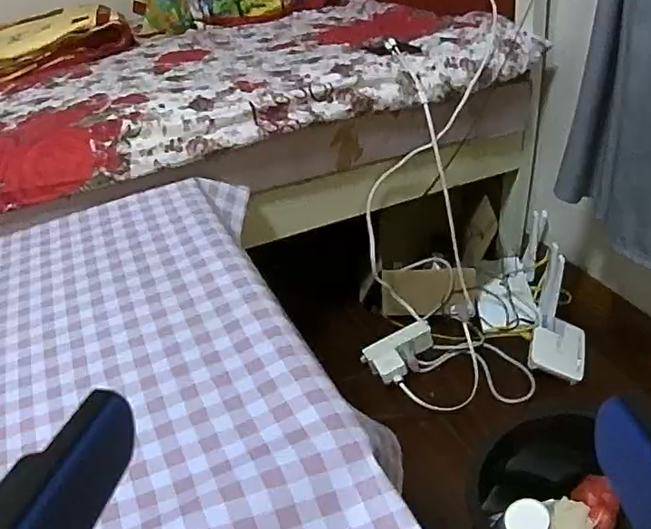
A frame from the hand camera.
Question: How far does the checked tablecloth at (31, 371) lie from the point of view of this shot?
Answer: It's roughly 18.3 in from the lens.

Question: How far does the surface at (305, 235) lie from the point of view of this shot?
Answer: It's roughly 56.4 in from the lens.

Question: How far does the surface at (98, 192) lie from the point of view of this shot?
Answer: It's roughly 29.4 in from the lens.

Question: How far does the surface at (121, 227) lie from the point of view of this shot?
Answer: It's roughly 26.5 in from the lens.

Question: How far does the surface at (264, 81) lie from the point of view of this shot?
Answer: It's roughly 35.1 in from the lens.

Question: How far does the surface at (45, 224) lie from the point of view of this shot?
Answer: It's roughly 27.7 in from the lens.

